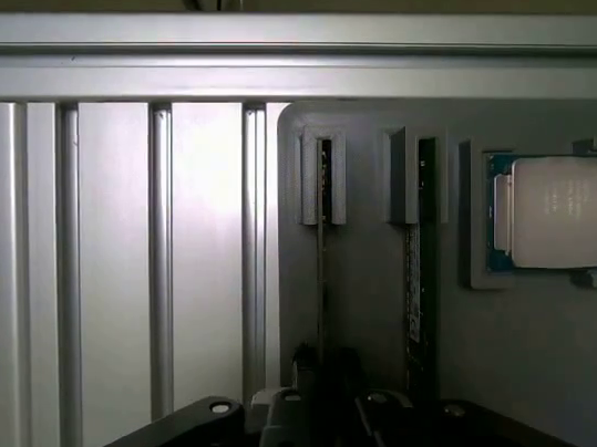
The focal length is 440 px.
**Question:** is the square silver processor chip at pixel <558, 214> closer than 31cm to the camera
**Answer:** yes

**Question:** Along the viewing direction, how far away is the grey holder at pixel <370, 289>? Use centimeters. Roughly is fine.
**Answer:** 18

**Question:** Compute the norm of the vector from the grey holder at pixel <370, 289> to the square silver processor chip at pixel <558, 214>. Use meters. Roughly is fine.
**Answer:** 0.08

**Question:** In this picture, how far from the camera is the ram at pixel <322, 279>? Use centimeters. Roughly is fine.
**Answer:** 17

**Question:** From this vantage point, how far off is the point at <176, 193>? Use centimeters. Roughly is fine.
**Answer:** 18

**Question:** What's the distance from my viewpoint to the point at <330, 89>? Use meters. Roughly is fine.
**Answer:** 0.18

